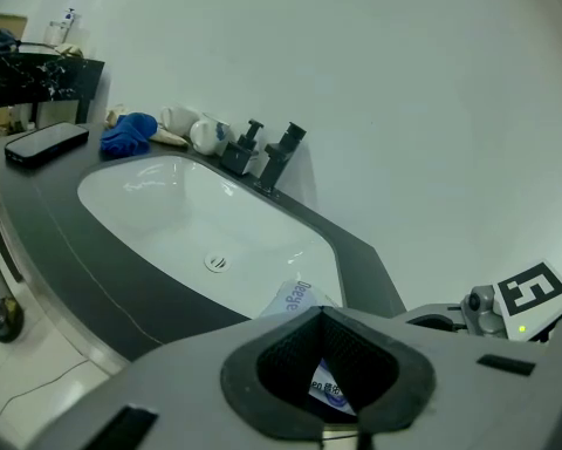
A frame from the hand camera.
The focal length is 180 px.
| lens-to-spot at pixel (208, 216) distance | 0.428 meters |
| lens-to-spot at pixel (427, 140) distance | 0.358 meters |
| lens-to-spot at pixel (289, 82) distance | 0.376 meters |
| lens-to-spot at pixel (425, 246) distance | 0.493 meters |
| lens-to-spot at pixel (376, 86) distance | 0.337 meters |
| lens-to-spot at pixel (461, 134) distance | 0.317 meters |
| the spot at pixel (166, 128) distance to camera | 0.400 meters |
